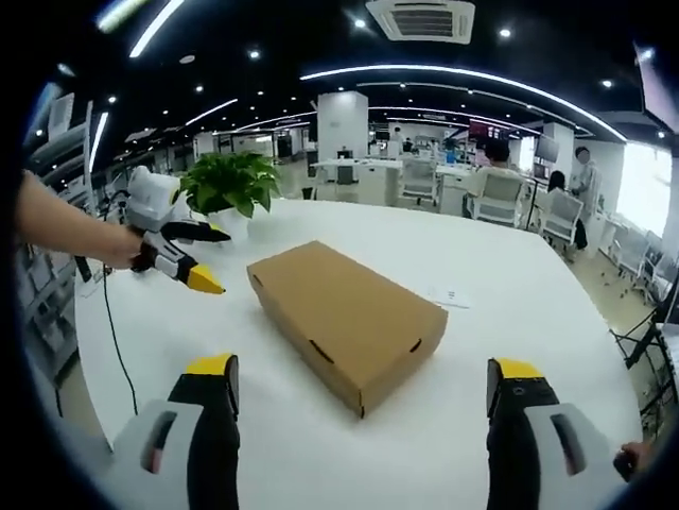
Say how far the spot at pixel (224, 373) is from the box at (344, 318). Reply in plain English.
The distance of the spot at pixel (224, 373) from the box at (344, 318) is about 17.9 cm.

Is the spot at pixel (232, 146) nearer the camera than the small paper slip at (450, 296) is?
no

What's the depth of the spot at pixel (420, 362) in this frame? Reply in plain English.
From the look of it, the spot at pixel (420, 362) is 26.4 cm from the camera.

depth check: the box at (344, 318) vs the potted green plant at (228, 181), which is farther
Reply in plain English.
Between the box at (344, 318) and the potted green plant at (228, 181), the more distant from the lens is the potted green plant.

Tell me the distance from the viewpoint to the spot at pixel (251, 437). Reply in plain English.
The distance between the camera and the spot at pixel (251, 437) comes out to 18.1 cm.

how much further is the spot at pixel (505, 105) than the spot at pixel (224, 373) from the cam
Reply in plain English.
Seen from the camera, the spot at pixel (505, 105) lies further off than the spot at pixel (224, 373) by about 372.0 cm.

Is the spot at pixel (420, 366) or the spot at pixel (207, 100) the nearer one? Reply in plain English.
From the camera's viewpoint, the closer of the spot at pixel (420, 366) and the spot at pixel (207, 100) is the spot at pixel (420, 366).

